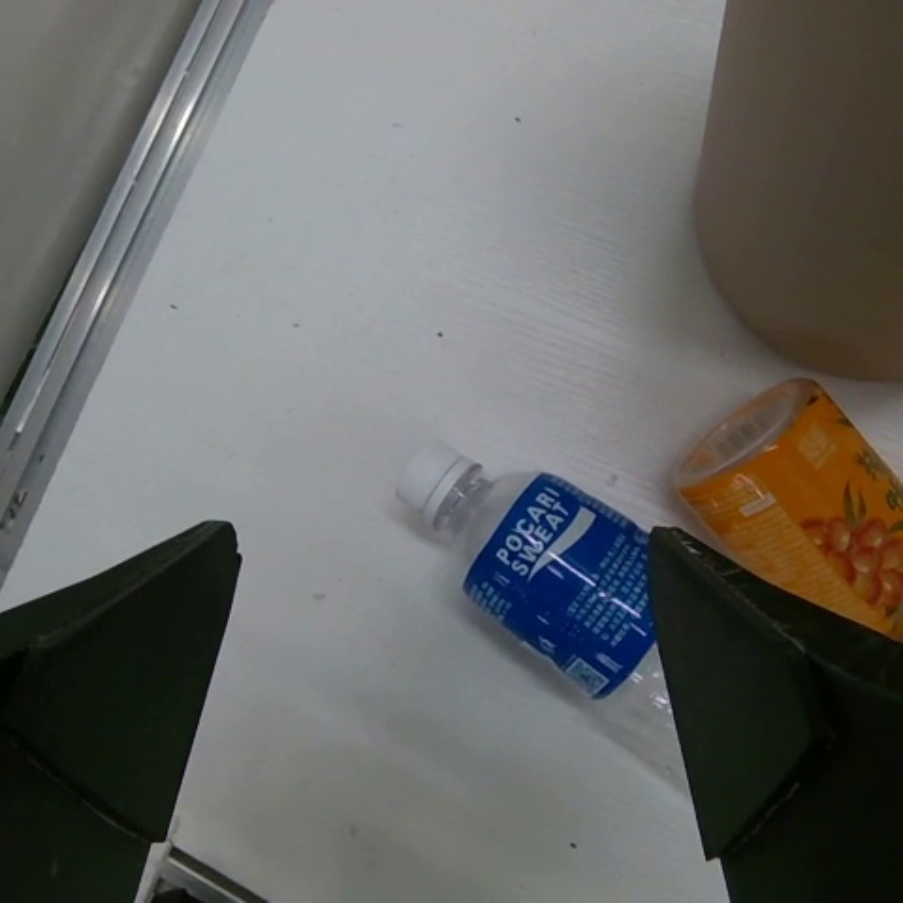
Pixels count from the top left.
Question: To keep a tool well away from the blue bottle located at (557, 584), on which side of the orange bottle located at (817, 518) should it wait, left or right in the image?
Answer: right

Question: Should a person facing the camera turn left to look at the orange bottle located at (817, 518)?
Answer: yes

